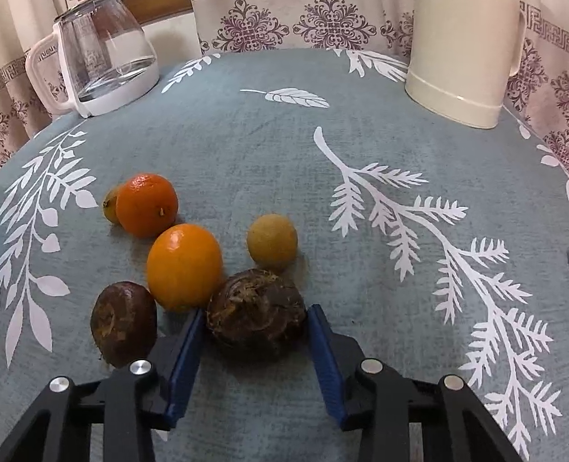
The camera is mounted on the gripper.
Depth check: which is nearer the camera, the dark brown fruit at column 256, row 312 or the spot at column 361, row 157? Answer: The dark brown fruit at column 256, row 312.
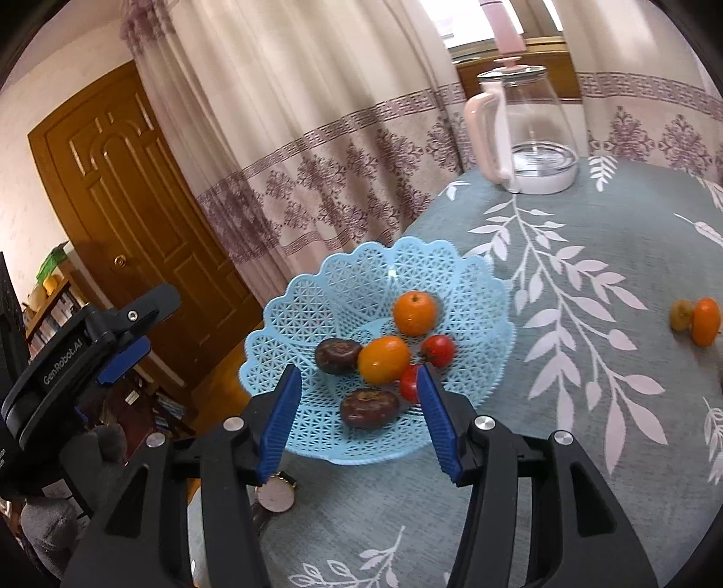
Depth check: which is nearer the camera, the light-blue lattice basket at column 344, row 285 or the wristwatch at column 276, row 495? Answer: The wristwatch.
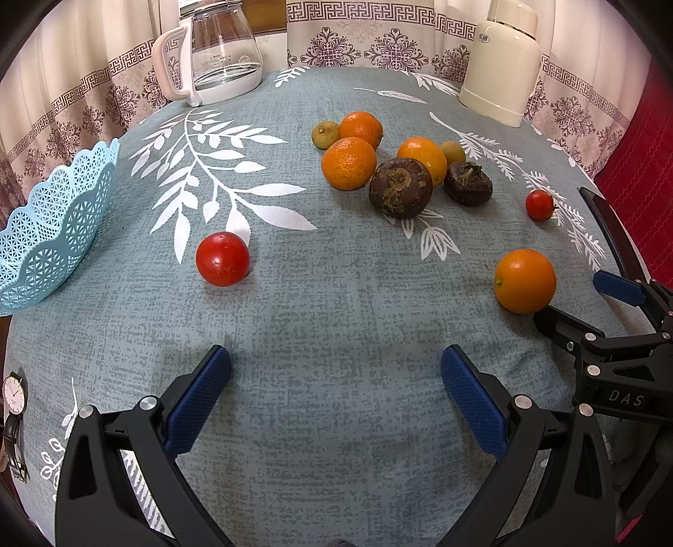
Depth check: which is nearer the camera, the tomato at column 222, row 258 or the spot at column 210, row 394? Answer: The spot at column 210, row 394.
